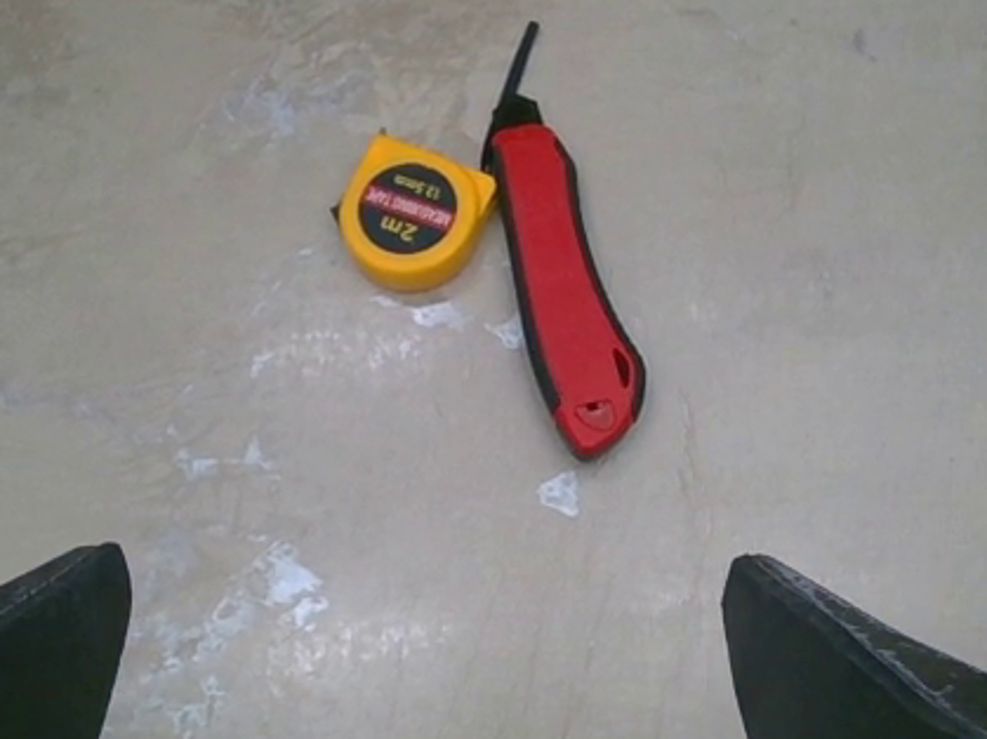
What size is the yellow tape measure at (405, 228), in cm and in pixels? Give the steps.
True span ~ 5.9 cm
Endpoints: (382, 286), (437, 153)
Span in the image = sqrt((437 - 382)**2 + (286 - 153)**2) = 144 px
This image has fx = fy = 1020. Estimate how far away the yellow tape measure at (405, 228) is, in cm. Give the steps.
Depth = focal length * true span / span in the image = 1020 * 5.9 / 144 = 41.8 cm
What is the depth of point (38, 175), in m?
0.453
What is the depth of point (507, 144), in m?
0.418
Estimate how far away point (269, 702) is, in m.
0.384
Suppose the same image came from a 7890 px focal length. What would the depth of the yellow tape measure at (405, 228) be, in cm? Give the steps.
Depth = focal length * true span / span in the image = 7890 * 5.9 / 144 = 323.3 cm
